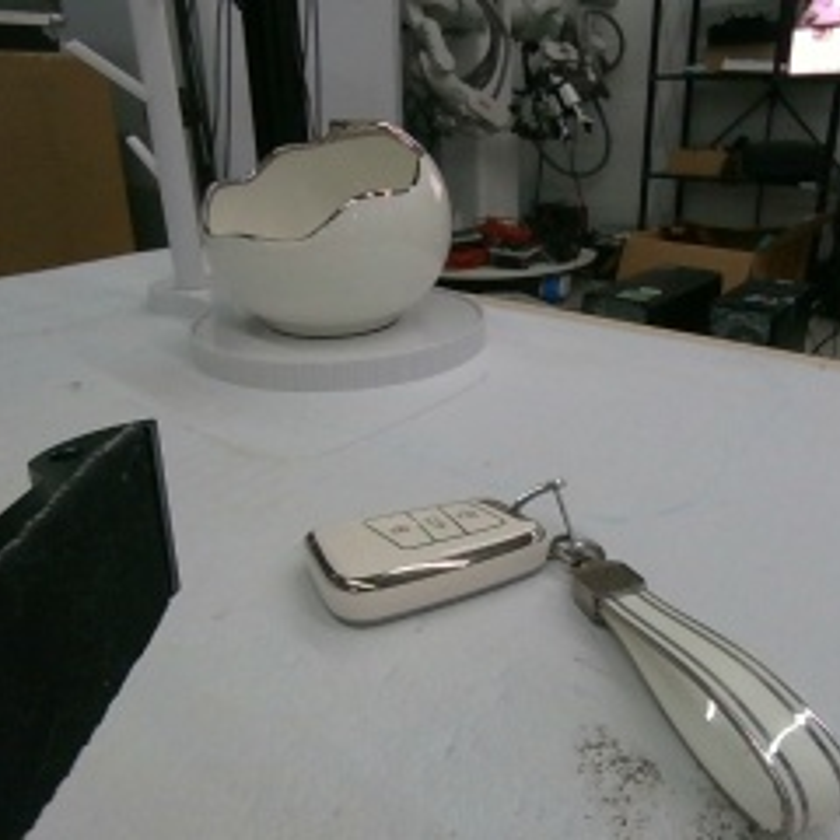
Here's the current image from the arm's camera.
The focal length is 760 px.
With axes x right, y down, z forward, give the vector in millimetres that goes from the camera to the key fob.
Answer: (-12, 39, 210)
